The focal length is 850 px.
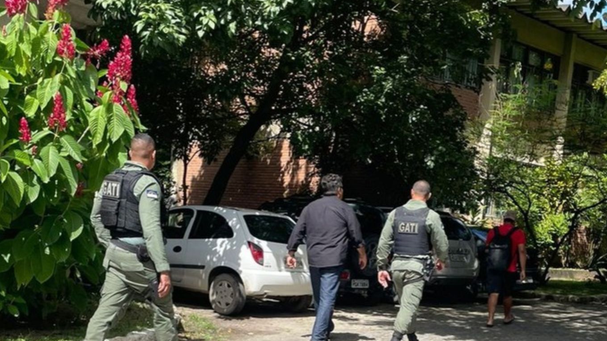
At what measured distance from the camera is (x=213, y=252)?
11834 mm

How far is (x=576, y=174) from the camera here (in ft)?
64.6

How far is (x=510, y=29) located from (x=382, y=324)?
28.4 ft

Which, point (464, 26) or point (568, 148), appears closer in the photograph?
point (464, 26)

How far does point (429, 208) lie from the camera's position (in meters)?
8.71

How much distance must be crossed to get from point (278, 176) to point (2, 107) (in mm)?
15923

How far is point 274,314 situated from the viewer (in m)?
12.1

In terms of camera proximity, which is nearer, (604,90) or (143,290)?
(143,290)

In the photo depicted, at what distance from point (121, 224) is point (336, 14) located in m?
10.5

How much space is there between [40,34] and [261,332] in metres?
4.67

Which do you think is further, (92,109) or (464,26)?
(464,26)

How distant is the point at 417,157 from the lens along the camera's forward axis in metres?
15.7

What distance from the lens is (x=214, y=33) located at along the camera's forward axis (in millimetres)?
11692

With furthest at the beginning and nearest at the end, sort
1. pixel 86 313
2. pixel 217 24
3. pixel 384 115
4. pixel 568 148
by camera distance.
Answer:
1. pixel 568 148
2. pixel 384 115
3. pixel 217 24
4. pixel 86 313

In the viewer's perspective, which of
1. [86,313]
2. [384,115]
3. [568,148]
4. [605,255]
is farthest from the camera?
[605,255]

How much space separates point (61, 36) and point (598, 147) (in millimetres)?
15694

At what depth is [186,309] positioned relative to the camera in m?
12.0

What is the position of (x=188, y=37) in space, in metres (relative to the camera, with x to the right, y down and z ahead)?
(-1.51, -1.76, 11.26)

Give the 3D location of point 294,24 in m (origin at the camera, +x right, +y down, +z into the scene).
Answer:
(-0.17, -2.60, 15.15)

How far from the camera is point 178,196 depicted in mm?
24898

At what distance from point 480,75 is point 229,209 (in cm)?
820

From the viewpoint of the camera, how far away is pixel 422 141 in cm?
1553

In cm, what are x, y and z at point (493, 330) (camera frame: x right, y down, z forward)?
(258, 217, 1142)
